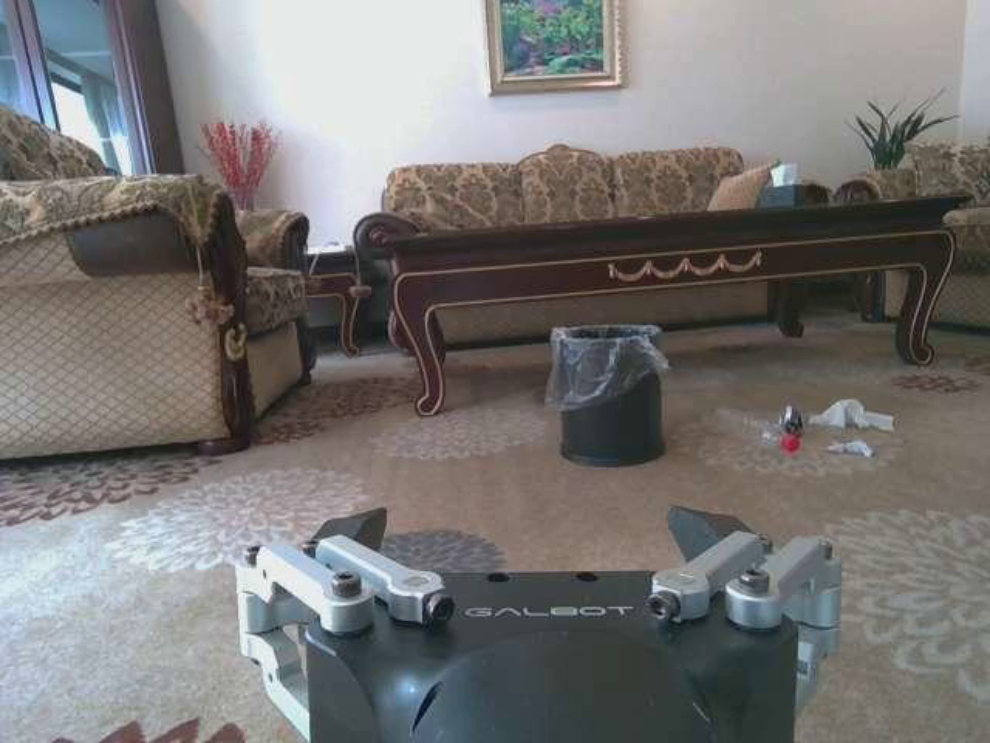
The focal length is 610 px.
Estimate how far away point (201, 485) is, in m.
1.298
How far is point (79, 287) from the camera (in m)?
1.357
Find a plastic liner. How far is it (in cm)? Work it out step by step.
Location: (599, 359)
Endpoints: (553, 370), (667, 361)
Size in the image = √((667 − 553)² + (370 − 361)²) = 114 px
Actual size ≈ 22.3 cm
Depth = focal length × actual size ÷ size in the image = 610 × 22.3 ÷ 114 = 119.3 cm
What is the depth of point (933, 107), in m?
3.726
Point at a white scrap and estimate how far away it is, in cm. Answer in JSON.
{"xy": [846, 414], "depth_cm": 134.5}
